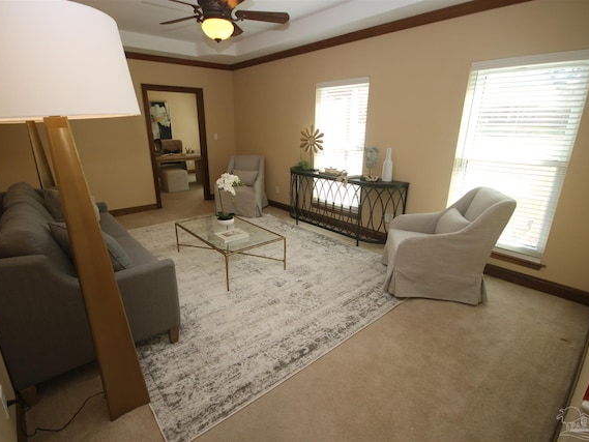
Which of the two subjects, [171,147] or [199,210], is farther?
[171,147]

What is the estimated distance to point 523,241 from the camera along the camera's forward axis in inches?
111

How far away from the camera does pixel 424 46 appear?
121 inches

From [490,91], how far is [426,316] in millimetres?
2085

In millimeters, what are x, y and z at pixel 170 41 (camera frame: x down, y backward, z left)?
(-2643, -4360, 1838)

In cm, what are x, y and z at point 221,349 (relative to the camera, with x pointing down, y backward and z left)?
(85, -196, 49)

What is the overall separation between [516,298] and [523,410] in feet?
4.21

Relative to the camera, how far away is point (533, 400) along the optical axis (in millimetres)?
1688

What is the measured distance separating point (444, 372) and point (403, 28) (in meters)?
3.22

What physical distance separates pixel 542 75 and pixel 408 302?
2119 millimetres

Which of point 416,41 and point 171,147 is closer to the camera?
point 416,41

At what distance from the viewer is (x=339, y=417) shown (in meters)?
1.55

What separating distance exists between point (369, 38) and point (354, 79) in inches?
17.3

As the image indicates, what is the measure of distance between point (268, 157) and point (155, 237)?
2.41 meters

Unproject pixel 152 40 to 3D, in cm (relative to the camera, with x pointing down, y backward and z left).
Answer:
(-256, -419, 202)

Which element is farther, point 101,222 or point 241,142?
point 241,142

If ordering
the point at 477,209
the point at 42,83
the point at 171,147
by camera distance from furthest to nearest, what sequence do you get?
the point at 171,147 → the point at 477,209 → the point at 42,83

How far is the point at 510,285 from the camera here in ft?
9.40

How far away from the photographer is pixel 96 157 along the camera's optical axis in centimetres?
438

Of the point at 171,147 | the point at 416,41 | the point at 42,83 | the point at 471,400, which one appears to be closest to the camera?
the point at 42,83

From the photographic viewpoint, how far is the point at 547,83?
8.09ft

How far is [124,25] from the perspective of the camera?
3711 mm

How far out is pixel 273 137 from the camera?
5.09 meters
